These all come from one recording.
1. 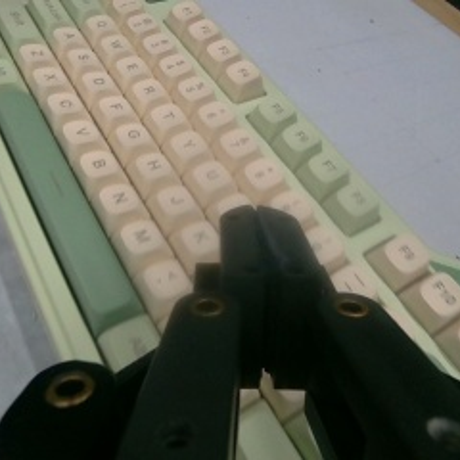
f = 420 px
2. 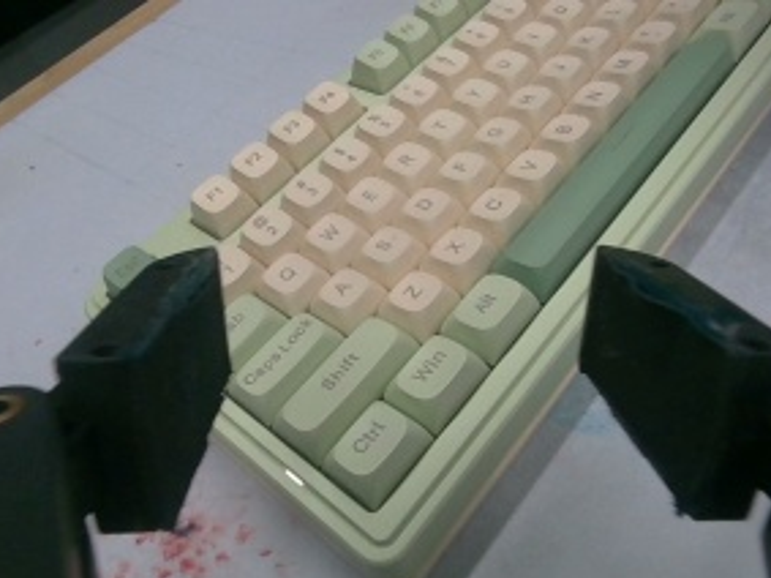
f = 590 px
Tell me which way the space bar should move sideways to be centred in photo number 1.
right

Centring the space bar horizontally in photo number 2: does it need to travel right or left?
left

